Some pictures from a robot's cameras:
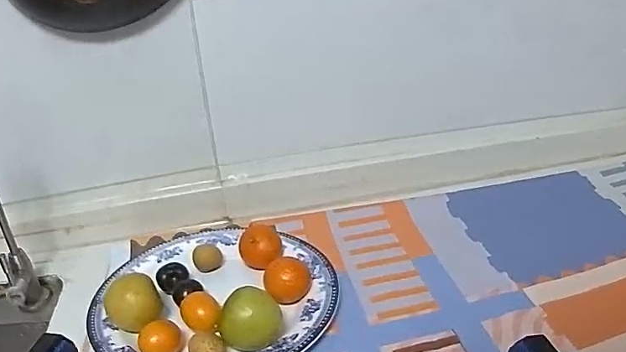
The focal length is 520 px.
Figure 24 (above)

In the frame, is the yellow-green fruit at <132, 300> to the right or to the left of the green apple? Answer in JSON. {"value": "left"}
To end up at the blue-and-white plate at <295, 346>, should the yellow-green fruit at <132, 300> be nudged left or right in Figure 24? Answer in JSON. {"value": "right"}
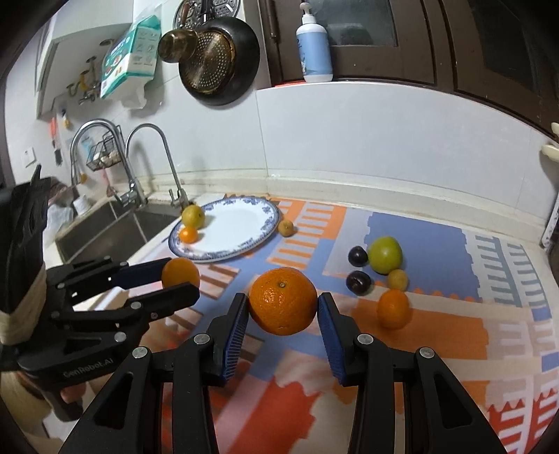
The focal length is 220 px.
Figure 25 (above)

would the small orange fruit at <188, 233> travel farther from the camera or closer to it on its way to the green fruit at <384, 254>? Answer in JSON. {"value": "closer"}
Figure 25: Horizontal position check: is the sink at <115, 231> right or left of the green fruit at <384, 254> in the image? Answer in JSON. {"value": "left"}
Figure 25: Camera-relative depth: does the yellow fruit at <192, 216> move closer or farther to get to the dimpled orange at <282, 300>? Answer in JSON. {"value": "closer"}
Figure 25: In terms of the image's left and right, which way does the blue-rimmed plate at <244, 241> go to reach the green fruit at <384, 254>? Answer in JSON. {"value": "right"}
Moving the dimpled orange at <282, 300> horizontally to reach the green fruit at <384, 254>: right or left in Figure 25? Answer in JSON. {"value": "right"}
